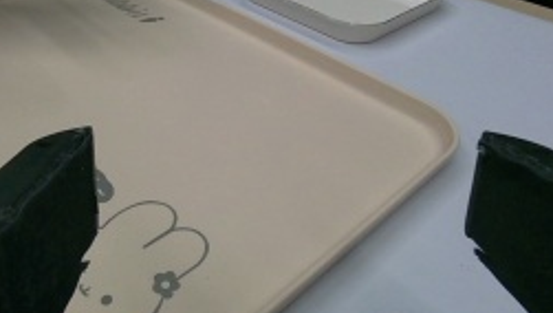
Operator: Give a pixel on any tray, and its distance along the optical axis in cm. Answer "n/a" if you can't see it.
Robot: (42,73), 30.7 centimeters
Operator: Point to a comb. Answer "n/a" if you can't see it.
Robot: n/a
